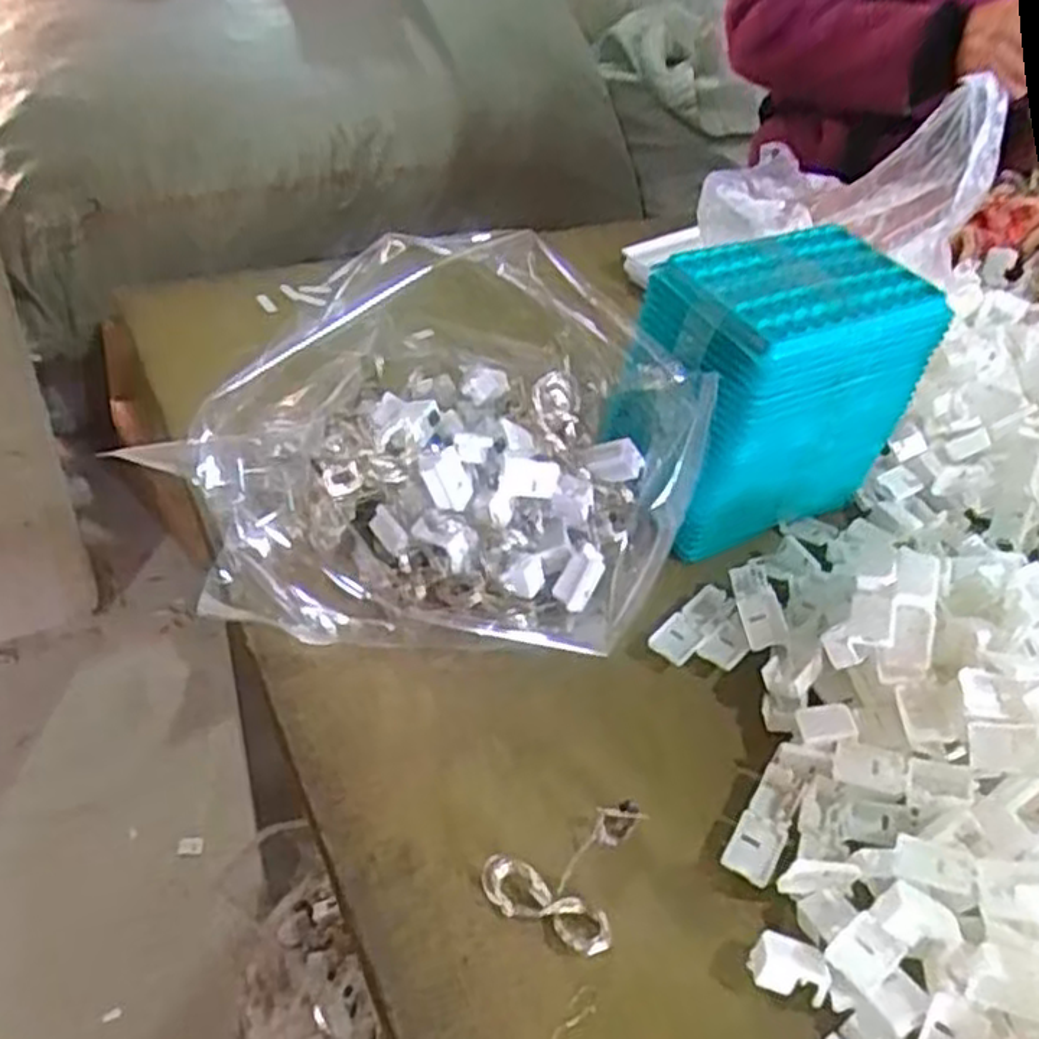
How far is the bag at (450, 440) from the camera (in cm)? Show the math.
Edges: (108, 452), (707, 448)
Real size ~ 28.8 cm
Apparent size = sqrt((707 - 108)**2 + (452 - 448)**2) = 599 px
Focal length ~ 960 px
Distance from the camera = focal length * real size / apparent size = 960 * 28.8 / 599 = 46.2 cm
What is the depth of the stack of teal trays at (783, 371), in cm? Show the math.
Edges: (800, 229), (798, 520)
Real size ~ 15.4 cm
Apparent size = sqrt((800 - 798)**2 + (520 - 229)**2) = 291 px
Distance from the camera = focal length * real size / apparent size = 960 * 15.4 / 291 = 50.8 cm
